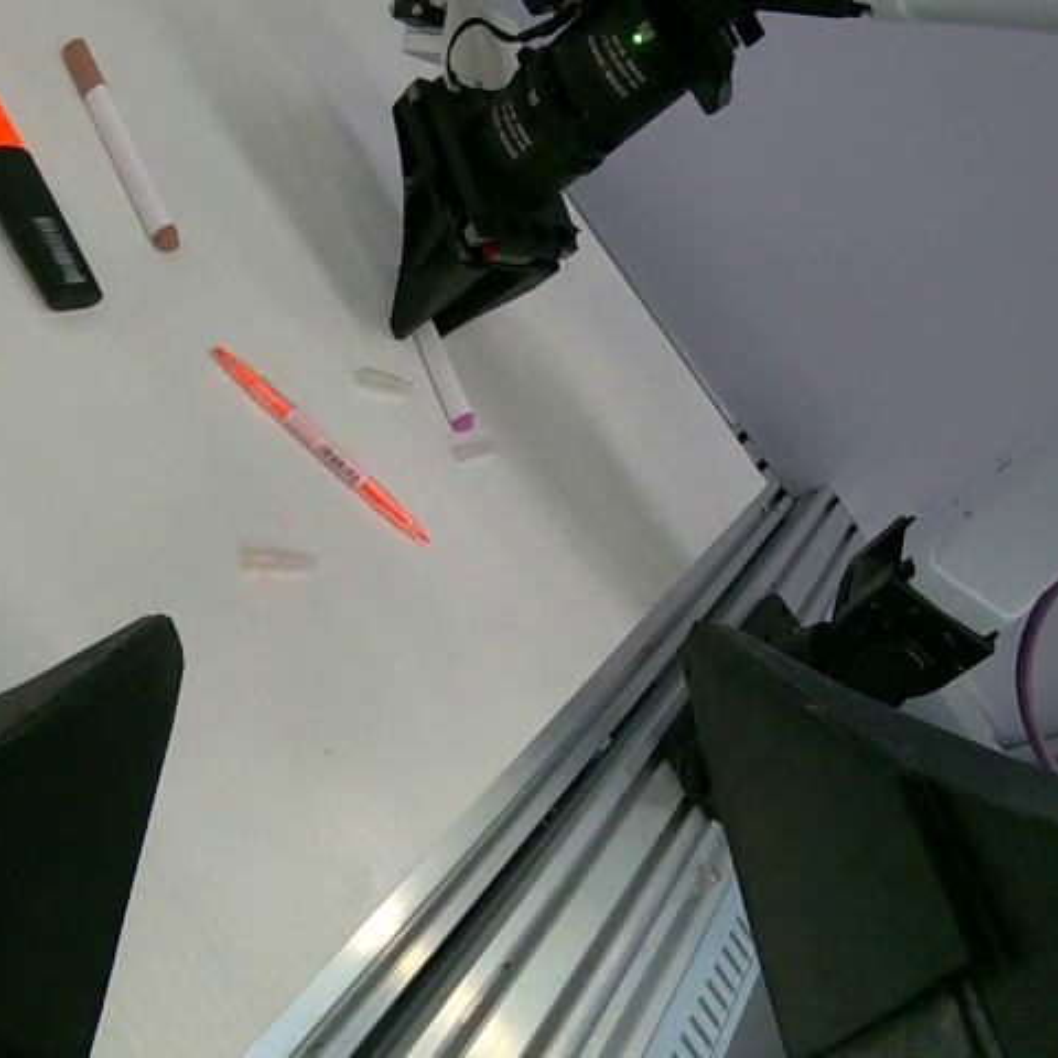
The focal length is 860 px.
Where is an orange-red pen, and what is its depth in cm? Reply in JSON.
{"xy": [250, 380], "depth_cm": 40.4}
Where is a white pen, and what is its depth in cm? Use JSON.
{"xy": [155, 219], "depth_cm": 40.8}
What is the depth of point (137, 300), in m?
0.388
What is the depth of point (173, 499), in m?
0.355
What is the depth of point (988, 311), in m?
0.658
